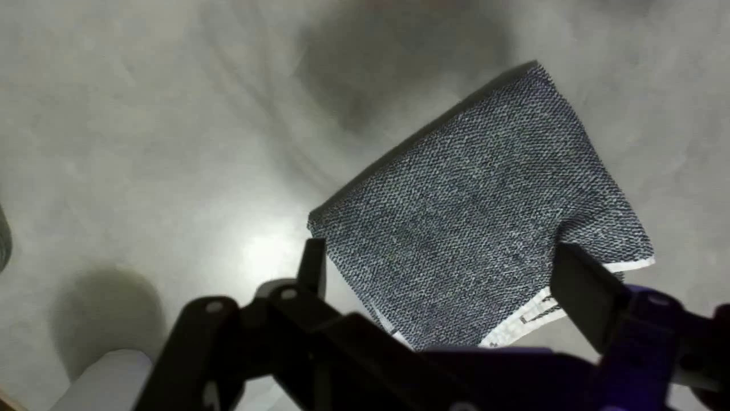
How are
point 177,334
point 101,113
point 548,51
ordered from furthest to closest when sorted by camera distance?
point 548,51, point 101,113, point 177,334

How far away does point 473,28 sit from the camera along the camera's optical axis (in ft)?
1.195

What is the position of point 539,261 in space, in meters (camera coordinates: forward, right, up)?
(0.381, 0.159, -0.048)

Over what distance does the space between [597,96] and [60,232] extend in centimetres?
49.4

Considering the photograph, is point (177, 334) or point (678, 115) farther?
point (678, 115)

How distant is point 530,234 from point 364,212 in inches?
5.94

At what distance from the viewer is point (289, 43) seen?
35.1cm

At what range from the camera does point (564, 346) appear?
1.440ft

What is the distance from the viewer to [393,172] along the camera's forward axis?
1.146ft

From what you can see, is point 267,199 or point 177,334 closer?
point 177,334

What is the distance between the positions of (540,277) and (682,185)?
17.8 cm

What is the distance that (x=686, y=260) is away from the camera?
17.01 inches

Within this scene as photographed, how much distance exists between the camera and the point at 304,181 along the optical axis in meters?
0.373

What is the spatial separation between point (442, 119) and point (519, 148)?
71 millimetres

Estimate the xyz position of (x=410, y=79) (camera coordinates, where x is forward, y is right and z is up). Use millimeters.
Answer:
(367, 40, 112)

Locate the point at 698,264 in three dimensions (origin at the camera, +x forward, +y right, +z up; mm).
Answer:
(434, 346, -59)

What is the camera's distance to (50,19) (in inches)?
12.95

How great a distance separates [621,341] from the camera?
0.297 feet

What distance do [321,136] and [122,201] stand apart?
179 millimetres

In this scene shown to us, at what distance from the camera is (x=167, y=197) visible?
0.363 m

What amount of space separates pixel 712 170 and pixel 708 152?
0.020m

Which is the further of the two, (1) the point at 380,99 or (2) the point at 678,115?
(2) the point at 678,115

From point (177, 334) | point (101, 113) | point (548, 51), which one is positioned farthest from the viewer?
point (548, 51)
